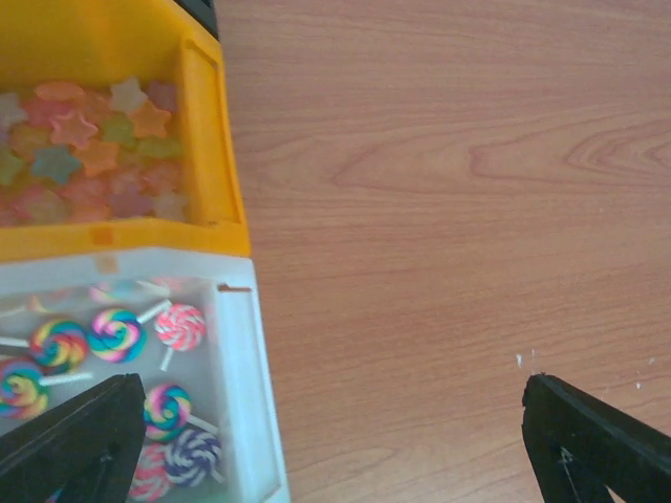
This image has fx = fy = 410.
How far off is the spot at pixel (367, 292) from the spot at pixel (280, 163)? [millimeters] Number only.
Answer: 95
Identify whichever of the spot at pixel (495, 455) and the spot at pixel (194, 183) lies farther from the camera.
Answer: spot at pixel (495, 455)
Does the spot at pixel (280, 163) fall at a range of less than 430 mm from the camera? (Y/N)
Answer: Y
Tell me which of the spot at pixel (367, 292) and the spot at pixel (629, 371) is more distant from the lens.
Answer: spot at pixel (629, 371)
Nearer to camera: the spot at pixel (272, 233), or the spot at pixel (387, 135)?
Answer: spot at pixel (272, 233)
